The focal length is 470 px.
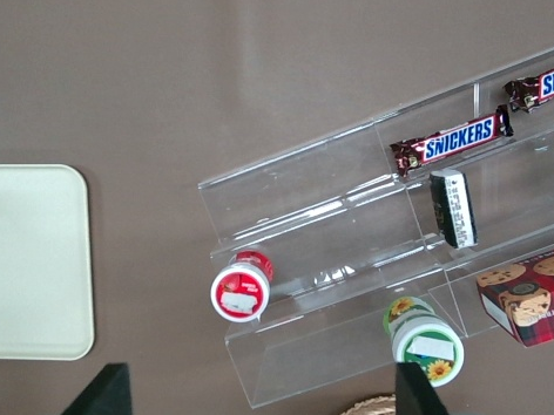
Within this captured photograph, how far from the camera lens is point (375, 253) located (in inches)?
22.91

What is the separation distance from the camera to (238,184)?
57.9 centimetres

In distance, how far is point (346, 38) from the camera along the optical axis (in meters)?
0.552

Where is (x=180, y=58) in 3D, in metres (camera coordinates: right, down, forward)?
(-0.117, -0.181, 0.570)

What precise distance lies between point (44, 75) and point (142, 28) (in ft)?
0.447

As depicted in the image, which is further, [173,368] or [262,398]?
[173,368]

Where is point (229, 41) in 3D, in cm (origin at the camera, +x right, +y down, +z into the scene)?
(-5.7, -20.0, 56.3)

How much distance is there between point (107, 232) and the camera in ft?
1.982

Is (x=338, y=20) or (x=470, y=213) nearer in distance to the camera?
(x=470, y=213)

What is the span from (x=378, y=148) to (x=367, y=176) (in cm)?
3.7

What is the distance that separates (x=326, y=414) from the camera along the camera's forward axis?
61.5cm

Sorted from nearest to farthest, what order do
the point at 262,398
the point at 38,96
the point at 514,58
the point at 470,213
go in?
the point at 470,213
the point at 262,398
the point at 514,58
the point at 38,96

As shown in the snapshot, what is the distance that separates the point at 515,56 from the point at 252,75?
12.23 inches

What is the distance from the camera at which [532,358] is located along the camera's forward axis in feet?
1.894

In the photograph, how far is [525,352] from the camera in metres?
0.576

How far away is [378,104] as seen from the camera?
1.827 ft

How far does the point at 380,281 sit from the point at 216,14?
1.241ft

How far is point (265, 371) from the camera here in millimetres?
512

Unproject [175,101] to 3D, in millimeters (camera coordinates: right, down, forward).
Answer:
(-124, -130, 577)

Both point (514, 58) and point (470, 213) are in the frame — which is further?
point (514, 58)

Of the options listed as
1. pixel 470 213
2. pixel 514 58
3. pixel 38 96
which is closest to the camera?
pixel 470 213

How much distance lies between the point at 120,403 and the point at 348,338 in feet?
1.414

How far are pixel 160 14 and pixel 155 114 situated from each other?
0.118 metres
